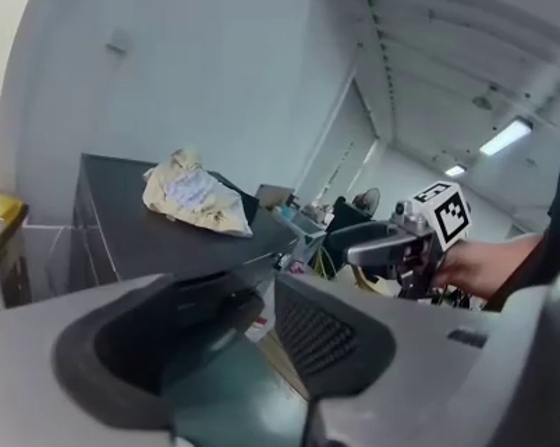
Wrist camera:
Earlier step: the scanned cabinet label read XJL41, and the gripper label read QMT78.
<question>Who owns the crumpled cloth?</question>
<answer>The photo can't show who owns the cloth.</answer>
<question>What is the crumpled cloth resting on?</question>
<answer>A dark grey cabinet top</answer>
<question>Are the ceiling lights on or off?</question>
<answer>On</answer>
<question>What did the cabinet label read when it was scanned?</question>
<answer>XJL41</answer>
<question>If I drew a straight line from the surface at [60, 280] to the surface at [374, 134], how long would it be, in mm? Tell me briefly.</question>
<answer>Close to 5793 millimetres.</answer>
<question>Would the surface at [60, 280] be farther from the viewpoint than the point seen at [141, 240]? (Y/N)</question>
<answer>Y</answer>
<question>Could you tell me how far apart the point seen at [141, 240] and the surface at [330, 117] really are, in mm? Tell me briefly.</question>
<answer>Around 2192 millimetres, point to point.</answer>
